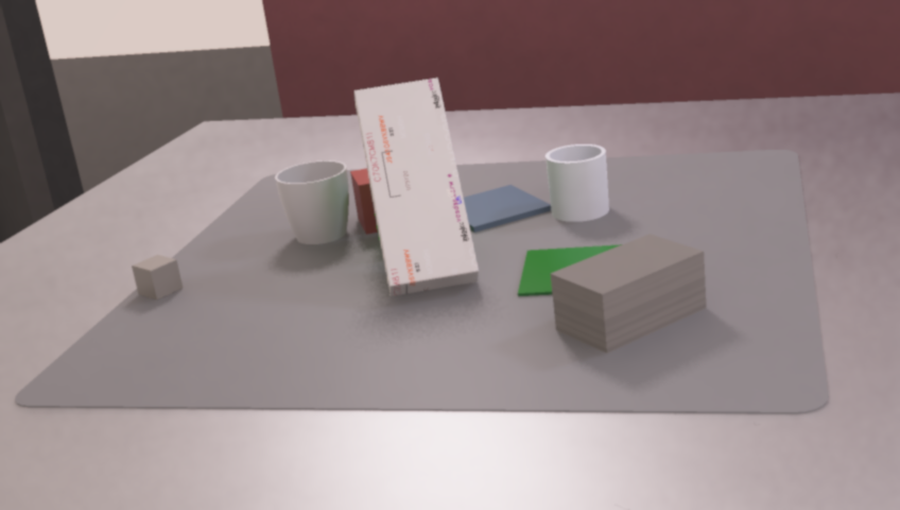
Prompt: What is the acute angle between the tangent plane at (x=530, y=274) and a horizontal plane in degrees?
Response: roughly 0°

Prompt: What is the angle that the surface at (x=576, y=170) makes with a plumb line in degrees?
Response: roughly 0°

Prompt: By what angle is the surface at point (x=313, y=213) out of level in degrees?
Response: roughly 82°

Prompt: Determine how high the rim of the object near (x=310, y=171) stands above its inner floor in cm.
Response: roughly 4 cm

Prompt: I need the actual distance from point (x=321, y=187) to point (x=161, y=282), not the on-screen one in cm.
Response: roughly 13 cm

